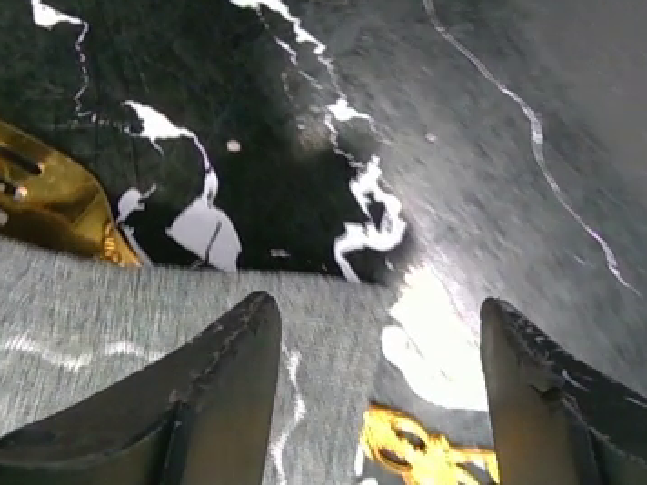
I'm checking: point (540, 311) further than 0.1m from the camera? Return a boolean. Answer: True
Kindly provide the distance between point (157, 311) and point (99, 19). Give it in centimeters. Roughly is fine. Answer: Close to 7cm.
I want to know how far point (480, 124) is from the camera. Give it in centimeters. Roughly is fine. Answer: It's roughly 18cm from the lens.
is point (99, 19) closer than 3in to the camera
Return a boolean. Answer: False
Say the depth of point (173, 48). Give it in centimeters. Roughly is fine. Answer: The camera is 17cm from point (173, 48).
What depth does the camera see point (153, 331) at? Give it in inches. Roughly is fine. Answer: The depth is 7in.
